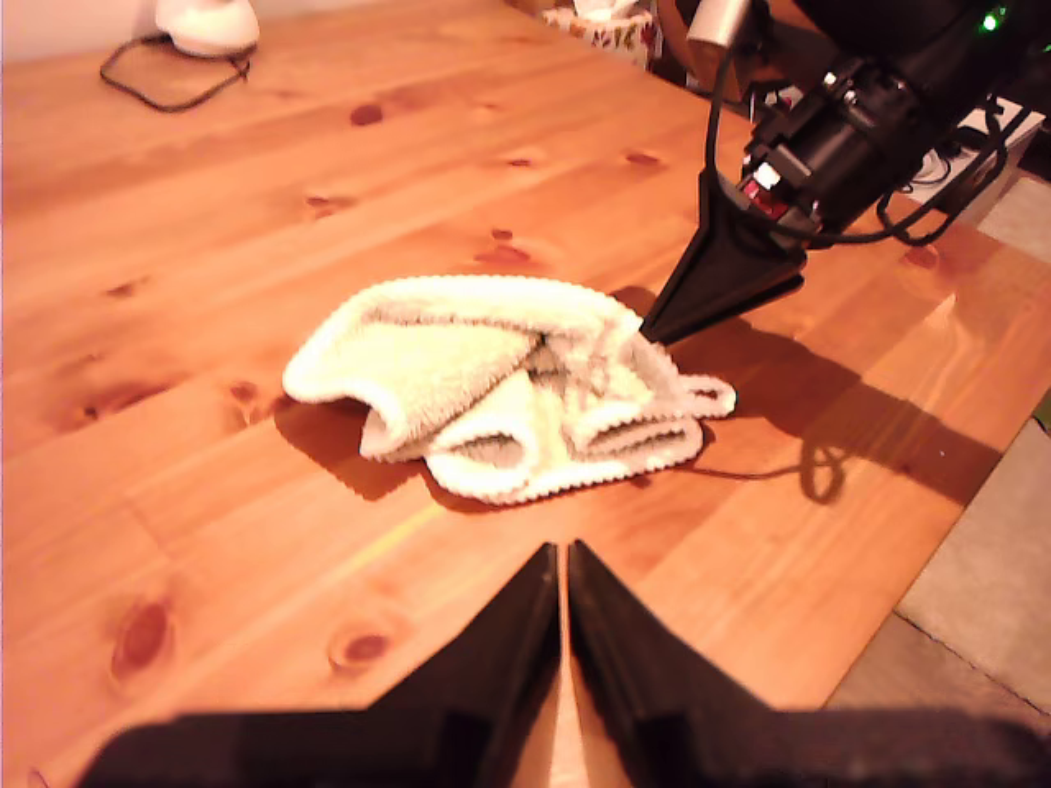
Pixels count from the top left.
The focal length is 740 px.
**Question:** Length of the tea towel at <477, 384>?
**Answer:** around 9.2 inches

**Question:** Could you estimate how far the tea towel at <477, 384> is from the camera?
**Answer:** around 14.6 inches

